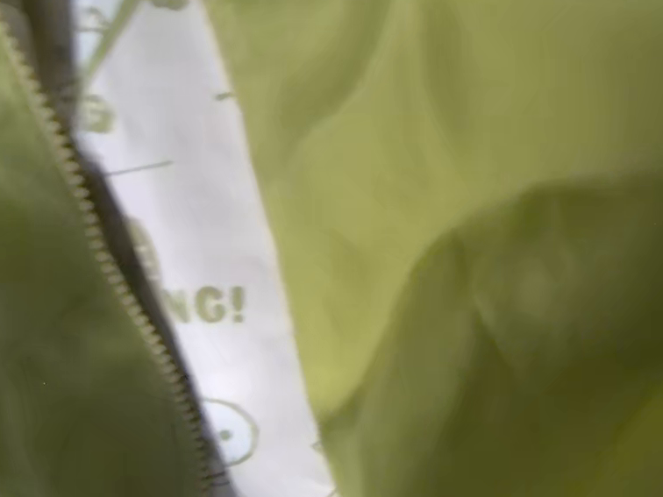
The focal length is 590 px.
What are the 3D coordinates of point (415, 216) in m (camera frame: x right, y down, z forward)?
(0.014, -0.005, 0.098)

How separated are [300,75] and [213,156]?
1.29 inches

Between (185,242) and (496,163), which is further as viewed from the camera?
(185,242)

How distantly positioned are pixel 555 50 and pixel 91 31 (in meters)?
0.093

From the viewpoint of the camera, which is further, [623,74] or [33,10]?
[33,10]

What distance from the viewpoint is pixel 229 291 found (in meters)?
0.148

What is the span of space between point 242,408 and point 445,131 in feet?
0.298

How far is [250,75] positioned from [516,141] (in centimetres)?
5.1

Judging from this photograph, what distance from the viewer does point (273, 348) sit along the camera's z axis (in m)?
0.142

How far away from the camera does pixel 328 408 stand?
0.120 meters

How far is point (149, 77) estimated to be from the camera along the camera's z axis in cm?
13.0

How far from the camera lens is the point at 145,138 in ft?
0.443

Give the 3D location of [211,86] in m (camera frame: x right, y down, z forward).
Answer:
(-0.021, -0.029, 0.125)

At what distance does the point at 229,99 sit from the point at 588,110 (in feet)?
0.232

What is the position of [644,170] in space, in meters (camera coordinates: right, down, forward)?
(0.043, -0.010, 0.074)

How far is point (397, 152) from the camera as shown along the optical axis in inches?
3.80

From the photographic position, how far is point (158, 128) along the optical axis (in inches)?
5.23

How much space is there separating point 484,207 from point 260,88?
0.150 ft

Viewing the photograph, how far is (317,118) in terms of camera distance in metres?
0.104

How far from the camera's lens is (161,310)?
0.156 meters
